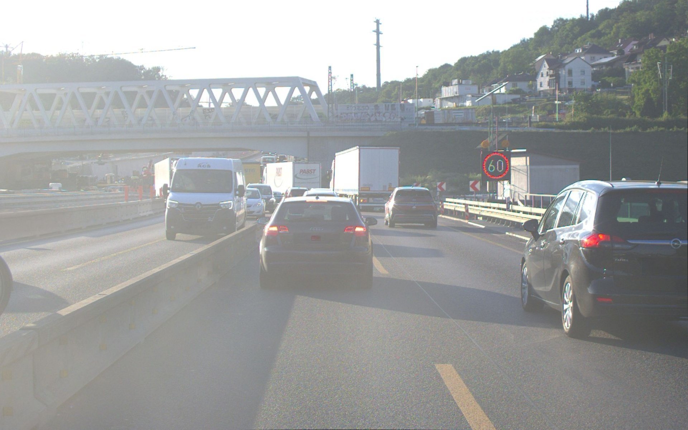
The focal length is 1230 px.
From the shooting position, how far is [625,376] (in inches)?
406

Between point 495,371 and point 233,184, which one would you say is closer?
point 495,371

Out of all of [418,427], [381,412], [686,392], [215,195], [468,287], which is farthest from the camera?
[215,195]

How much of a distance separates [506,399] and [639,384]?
1.50m

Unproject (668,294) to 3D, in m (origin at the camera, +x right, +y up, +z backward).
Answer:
(3.02, -0.77, -11.35)

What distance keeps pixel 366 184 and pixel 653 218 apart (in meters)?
62.3

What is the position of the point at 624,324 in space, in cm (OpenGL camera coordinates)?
(261, -105, -1132)

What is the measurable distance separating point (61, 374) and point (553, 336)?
6.31 m

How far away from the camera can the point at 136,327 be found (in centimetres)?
1148

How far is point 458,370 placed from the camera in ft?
34.6

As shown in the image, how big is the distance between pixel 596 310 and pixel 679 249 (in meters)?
1.01

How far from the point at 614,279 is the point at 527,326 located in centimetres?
264

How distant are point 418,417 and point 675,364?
3.62 metres

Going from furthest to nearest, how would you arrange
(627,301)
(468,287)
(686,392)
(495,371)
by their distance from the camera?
(468,287), (627,301), (495,371), (686,392)

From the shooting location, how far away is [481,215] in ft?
179

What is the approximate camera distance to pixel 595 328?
11751 millimetres

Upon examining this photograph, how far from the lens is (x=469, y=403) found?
889 cm

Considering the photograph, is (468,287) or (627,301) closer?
(627,301)

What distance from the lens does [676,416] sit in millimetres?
8503

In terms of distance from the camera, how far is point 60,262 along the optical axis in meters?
24.7

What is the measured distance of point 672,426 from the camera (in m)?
8.12

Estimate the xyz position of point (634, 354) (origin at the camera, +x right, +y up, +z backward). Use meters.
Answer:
(2.78, -1.36, -11.66)

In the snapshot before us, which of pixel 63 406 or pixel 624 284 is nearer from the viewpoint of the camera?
pixel 63 406
